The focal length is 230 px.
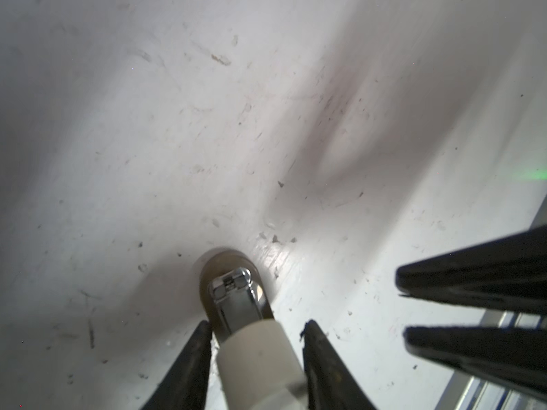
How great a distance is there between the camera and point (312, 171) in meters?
0.12

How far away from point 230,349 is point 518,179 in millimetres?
215

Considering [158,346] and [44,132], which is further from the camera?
[158,346]

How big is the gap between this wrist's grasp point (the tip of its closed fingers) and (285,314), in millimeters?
29

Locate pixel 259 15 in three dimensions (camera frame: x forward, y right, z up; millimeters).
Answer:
(101, -6, 79)

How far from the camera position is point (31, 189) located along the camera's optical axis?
0.259ft

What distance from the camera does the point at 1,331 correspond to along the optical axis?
80 mm

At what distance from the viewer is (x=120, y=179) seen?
8.8cm

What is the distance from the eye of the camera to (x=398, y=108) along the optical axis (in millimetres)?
132

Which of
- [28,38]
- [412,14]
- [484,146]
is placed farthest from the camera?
[484,146]

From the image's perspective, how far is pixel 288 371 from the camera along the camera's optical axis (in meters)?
0.07

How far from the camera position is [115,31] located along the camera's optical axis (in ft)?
0.27

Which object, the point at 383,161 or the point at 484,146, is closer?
the point at 383,161

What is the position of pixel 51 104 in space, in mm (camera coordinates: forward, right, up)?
(78, -82, 35)

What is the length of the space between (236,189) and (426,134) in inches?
4.53

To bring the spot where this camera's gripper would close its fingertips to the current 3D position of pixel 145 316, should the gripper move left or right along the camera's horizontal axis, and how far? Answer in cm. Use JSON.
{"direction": "left", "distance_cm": 4.8}

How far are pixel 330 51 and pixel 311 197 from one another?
68 millimetres

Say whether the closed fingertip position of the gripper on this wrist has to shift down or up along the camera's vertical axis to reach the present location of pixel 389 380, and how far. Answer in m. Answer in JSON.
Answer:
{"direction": "down", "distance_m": 0.051}

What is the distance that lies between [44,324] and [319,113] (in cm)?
14.4

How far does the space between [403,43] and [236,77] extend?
0.313 feet

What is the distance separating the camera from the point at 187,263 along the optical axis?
0.331 feet

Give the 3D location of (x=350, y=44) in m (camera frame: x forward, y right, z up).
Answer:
(0.118, 0.038, 0.075)

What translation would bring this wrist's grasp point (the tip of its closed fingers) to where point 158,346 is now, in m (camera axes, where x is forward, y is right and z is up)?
(0.005, -0.043, -0.010)

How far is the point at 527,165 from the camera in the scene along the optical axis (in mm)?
174

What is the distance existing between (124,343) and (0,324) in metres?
0.04

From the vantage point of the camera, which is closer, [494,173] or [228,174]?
[228,174]

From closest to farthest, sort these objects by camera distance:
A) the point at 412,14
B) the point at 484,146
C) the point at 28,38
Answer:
the point at 28,38, the point at 412,14, the point at 484,146
